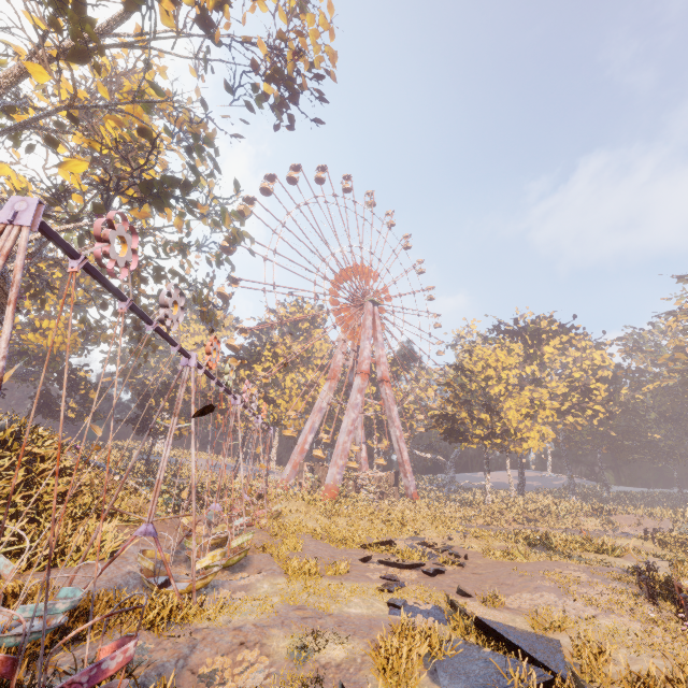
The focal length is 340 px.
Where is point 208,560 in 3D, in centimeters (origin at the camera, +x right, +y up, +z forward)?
(-370, -590, 937)

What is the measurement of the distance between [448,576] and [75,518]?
45.8 feet

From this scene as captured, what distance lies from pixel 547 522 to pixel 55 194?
53629 millimetres

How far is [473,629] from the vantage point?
8250mm

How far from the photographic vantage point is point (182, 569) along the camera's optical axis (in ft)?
39.9

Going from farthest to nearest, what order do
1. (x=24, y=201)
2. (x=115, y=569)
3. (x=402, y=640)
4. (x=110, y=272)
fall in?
(x=115, y=569), (x=402, y=640), (x=110, y=272), (x=24, y=201)

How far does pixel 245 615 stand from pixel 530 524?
38636 mm

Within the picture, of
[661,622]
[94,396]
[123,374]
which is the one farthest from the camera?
[123,374]

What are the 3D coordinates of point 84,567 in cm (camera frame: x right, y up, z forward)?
(-798, -685, 1057)

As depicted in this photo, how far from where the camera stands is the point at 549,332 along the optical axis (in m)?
56.9

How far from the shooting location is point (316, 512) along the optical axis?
86.2 ft

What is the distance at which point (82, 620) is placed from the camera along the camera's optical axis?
6.78 metres

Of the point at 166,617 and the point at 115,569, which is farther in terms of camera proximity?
the point at 115,569

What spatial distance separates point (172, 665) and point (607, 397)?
86849mm

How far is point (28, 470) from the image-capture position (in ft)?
38.3

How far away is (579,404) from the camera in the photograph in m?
51.9

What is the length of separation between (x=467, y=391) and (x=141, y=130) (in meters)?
40.8

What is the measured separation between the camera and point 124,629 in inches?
284

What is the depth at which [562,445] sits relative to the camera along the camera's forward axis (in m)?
73.4

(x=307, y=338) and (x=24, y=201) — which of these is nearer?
(x=24, y=201)

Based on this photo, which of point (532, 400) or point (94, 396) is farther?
point (94, 396)

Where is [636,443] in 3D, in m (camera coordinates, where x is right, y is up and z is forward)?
(52.88, -17.95, 62.09)

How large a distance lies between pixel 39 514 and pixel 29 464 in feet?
6.23
